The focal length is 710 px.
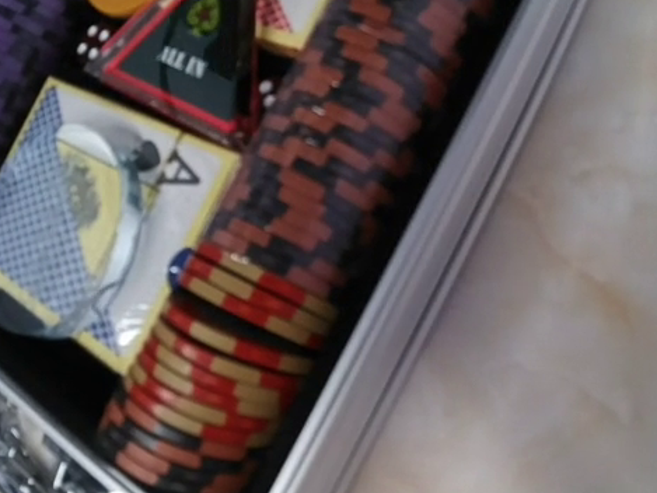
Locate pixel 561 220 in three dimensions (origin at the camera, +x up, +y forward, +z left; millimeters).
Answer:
(6, 166, -56)

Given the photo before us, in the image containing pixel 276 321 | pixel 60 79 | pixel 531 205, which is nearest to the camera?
pixel 276 321

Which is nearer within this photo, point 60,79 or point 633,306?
point 633,306

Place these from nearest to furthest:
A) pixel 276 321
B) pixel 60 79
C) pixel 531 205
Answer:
1. pixel 276 321
2. pixel 531 205
3. pixel 60 79

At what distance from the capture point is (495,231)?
0.567ft

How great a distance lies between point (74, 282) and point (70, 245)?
1.1 cm

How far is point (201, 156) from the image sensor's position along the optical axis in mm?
186

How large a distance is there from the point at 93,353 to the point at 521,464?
0.113 meters

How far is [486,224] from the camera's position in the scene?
174 millimetres

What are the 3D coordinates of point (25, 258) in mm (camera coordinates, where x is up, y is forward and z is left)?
(-3, 200, 88)

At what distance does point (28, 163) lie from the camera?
0.210m

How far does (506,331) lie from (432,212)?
3.9 cm

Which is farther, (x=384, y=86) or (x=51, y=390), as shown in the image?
(x=51, y=390)

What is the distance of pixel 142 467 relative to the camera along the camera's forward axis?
14.6 cm

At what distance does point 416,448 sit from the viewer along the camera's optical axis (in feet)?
0.545

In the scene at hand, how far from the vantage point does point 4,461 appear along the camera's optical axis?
0.695 ft

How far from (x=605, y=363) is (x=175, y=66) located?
138 millimetres

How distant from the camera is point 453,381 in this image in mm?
167

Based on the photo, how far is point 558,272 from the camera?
0.536ft

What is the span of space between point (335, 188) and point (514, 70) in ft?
0.155

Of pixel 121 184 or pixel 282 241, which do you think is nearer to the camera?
pixel 282 241

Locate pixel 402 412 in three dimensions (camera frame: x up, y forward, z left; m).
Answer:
(-0.040, 0.170, -0.018)

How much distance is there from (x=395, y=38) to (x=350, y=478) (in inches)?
4.00
